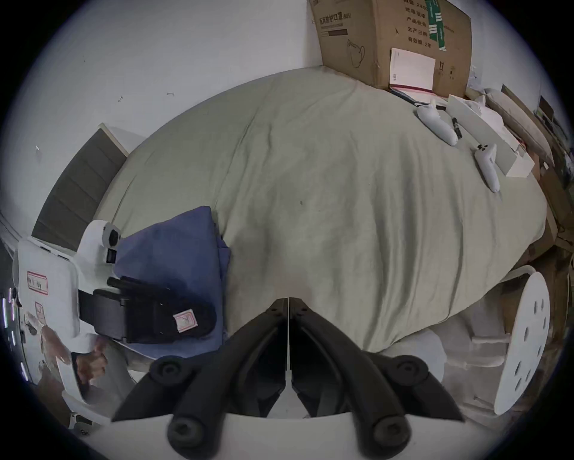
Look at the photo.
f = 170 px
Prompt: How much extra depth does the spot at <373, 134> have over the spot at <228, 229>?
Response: The spot at <373, 134> is farther by 3 centimeters.

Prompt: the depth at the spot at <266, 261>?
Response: The camera is 18 centimeters from the spot at <266, 261>.

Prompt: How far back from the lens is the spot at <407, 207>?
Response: Looks like 17 centimeters.

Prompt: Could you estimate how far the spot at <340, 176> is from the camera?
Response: The camera is 22 centimeters from the spot at <340, 176>.

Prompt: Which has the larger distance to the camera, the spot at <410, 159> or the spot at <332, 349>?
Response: Farther: the spot at <410, 159>

